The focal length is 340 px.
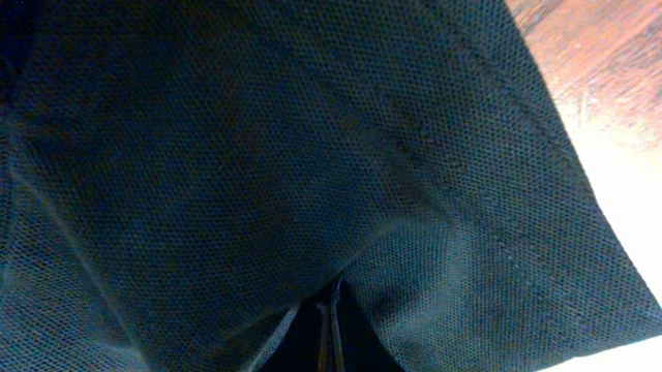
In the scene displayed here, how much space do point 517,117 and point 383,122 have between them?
28 mm

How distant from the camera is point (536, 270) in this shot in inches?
3.29

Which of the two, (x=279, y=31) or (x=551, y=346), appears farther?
(x=551, y=346)

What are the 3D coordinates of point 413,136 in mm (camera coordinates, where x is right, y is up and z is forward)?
(18, 10, 73)

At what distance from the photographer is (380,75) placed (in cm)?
6.8

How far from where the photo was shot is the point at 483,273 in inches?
3.40

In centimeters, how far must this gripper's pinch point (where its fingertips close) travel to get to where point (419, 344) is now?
3.0

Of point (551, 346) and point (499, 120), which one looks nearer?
point (499, 120)

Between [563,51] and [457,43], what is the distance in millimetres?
20

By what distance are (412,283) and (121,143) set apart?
0.078 metres

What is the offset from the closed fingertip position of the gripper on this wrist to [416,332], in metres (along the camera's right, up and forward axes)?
(0.025, -0.007, 0.001)

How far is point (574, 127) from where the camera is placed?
70mm

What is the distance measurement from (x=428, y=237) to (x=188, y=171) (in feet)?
0.193

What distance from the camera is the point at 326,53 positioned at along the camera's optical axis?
6.6 cm

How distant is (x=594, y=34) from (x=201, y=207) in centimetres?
8.7

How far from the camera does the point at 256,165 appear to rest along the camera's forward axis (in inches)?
2.97

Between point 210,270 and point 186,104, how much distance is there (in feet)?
0.131

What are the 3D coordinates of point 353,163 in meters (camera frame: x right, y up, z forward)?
(0.006, 0.005, 0.076)

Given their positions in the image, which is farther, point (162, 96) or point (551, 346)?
point (551, 346)

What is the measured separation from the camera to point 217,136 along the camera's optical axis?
0.237ft

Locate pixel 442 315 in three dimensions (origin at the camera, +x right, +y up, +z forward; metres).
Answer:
(0.032, -0.037, 0.093)

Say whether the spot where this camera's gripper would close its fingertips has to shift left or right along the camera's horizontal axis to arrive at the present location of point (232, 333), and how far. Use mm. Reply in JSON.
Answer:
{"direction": "left", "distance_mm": 25}

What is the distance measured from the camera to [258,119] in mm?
72

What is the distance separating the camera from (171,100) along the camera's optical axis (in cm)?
6.9
